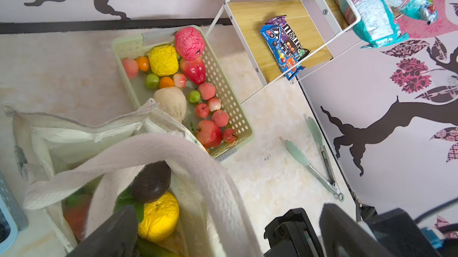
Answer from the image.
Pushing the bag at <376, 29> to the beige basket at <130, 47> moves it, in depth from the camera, farther
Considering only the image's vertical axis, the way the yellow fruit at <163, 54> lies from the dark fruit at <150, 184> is up.
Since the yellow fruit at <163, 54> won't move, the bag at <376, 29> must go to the left in the image to meet it.
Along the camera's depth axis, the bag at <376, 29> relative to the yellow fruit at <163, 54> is closer.
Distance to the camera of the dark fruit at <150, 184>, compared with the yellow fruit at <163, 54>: closer.
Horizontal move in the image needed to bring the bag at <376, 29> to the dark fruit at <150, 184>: left.
